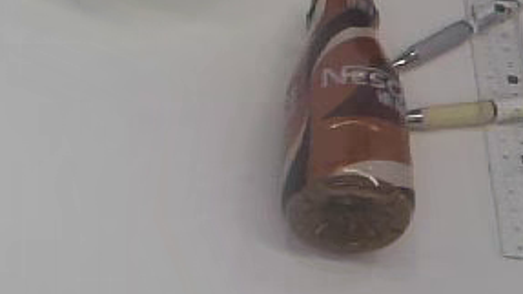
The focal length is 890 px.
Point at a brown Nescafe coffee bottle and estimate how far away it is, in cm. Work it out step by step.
Location: (347, 167)
Opposite edges: (288, 109), (405, 109)
Size in pixels = 405 - 288 = 117 px
Physical size ≈ 5.2 cm
Distance = focal length * physical size / size in pixels = 890 * 5.2 / 117 = 39.6 cm
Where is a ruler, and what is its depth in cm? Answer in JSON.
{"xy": [516, 154], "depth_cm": 45.0}
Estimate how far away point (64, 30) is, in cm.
50.5
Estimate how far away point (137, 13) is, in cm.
51.6
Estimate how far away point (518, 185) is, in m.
0.44
